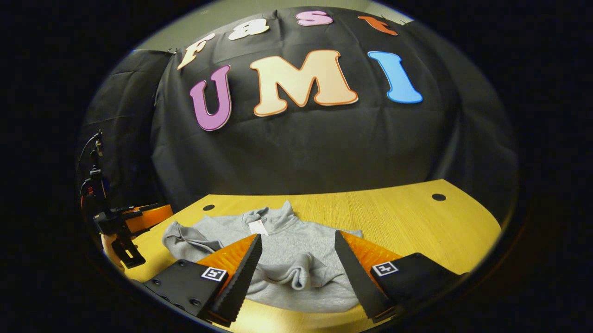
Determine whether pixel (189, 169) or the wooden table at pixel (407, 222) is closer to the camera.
wooden table at pixel (407, 222)
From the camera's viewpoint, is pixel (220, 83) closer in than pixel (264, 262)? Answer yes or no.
no
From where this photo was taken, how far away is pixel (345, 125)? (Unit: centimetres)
47.1
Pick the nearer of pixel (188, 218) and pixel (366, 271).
pixel (366, 271)
